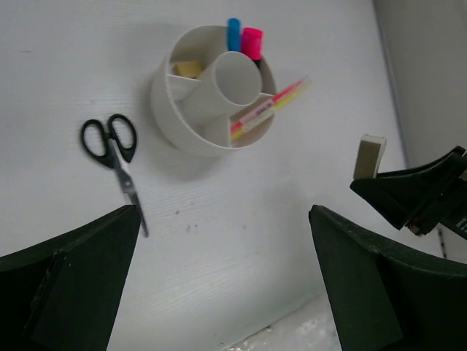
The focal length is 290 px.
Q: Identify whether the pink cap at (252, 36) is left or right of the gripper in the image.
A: Right
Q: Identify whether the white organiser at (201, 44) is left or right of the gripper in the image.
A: Left
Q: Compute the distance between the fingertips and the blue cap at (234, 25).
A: 26.0 cm
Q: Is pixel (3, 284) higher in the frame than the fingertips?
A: No
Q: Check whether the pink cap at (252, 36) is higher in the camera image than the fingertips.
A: Yes
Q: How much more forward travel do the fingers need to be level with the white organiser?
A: 26.6 cm
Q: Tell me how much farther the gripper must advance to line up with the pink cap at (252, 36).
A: 26.1 cm
